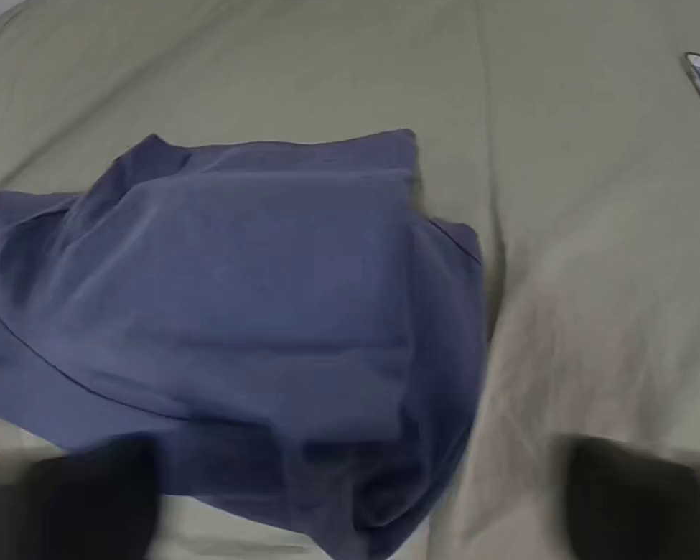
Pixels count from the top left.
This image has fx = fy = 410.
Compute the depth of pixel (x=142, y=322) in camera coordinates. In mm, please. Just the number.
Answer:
201
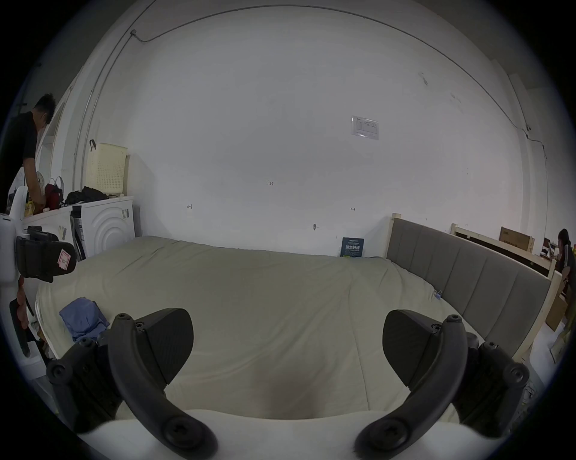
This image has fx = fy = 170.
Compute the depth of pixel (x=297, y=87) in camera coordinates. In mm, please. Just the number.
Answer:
1005
